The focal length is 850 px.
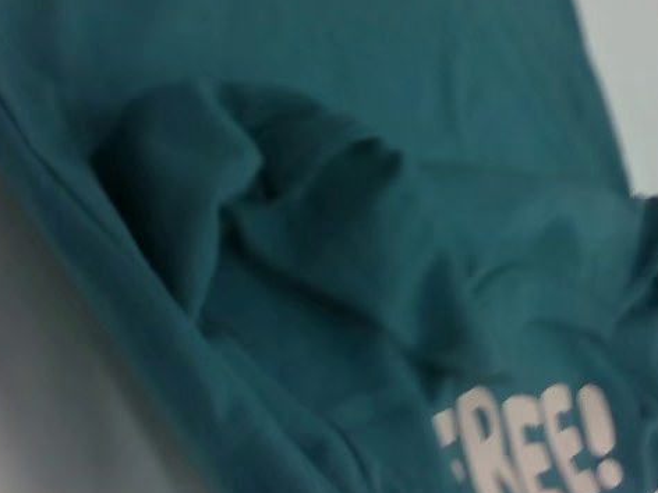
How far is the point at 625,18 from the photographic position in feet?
2.457

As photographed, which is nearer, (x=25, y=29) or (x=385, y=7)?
(x=25, y=29)

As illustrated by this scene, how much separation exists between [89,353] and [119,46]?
3.66 inches

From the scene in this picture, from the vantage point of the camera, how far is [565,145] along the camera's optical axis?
53.2cm

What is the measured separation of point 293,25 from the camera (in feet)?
1.093

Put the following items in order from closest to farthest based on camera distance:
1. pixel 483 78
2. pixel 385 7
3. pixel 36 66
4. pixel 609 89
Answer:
pixel 36 66
pixel 385 7
pixel 483 78
pixel 609 89

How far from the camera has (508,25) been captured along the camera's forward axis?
1.674 ft

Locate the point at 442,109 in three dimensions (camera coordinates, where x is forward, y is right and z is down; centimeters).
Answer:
(41.5, 5.5, -6.6)

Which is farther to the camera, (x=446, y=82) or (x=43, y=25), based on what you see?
(x=446, y=82)

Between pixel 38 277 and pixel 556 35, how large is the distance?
0.439m

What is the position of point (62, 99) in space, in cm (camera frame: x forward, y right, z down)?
(23.1, -7.3, -4.0)

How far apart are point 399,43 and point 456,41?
63 mm

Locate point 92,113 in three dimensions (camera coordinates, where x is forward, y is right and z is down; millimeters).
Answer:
(238, -67, -38)

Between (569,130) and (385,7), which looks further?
(569,130)

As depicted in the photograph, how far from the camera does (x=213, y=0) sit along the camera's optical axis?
0.296m

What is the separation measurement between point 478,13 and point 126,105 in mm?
287

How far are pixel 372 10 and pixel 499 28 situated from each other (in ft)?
0.458

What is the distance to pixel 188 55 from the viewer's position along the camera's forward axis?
0.910 feet

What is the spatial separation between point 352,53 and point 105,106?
147 millimetres

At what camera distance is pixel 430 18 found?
0.431 meters

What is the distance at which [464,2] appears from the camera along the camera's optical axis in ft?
1.546

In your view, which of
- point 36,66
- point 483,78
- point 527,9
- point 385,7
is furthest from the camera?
point 527,9

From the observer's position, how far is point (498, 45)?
491 millimetres
